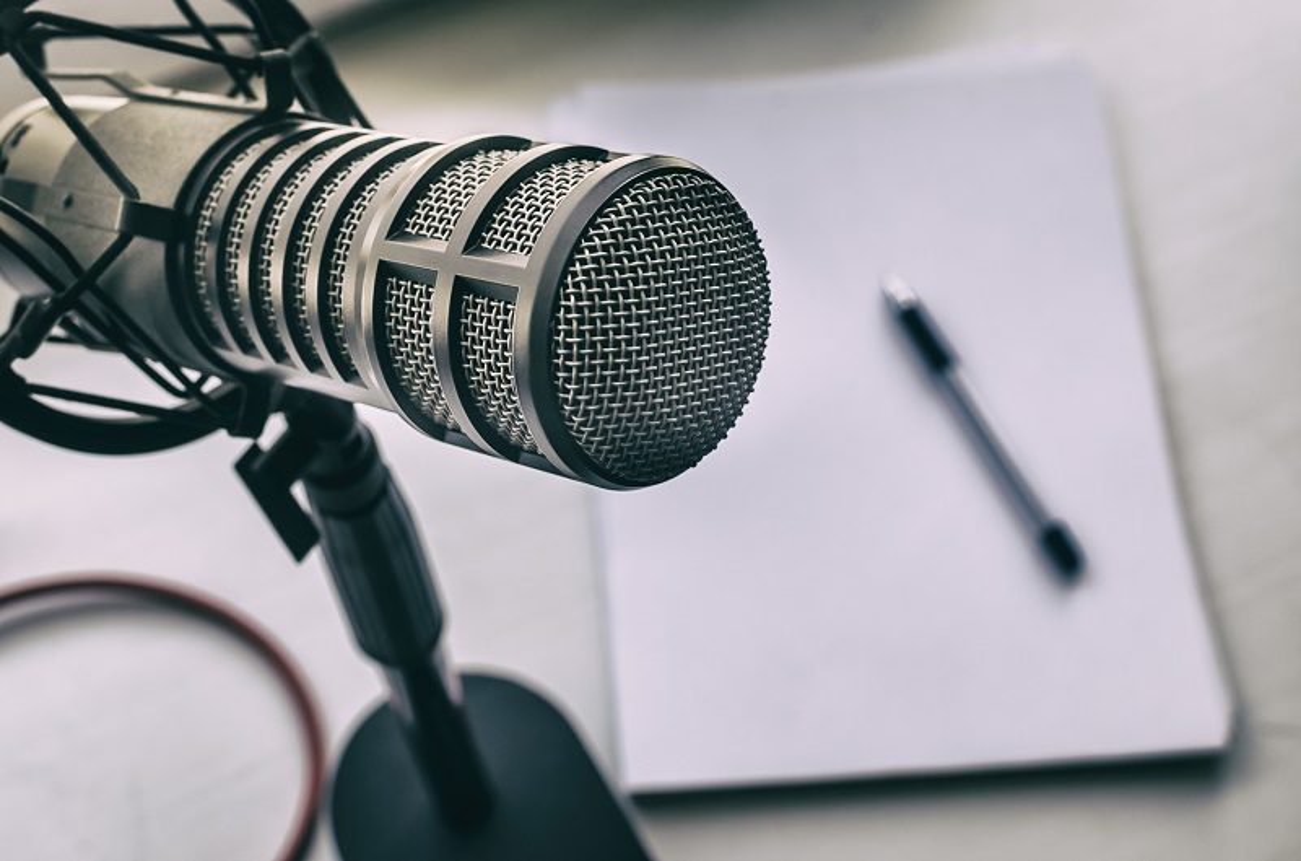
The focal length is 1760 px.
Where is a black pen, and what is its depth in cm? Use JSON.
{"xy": [979, 423], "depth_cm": 61.3}
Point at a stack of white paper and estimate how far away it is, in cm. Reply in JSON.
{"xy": [878, 472], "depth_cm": 61.1}
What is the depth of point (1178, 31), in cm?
73.7
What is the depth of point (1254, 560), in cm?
59.4
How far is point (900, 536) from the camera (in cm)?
59.7
